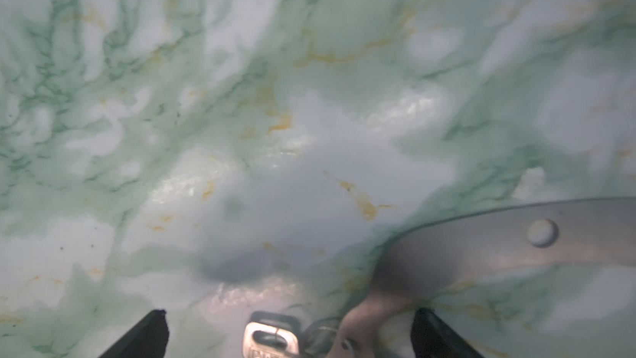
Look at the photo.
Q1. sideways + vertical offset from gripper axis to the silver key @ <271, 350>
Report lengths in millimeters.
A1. Left 7 millimeters, then down 25 millimeters.

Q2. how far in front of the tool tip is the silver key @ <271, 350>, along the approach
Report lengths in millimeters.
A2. Around 5 millimeters.

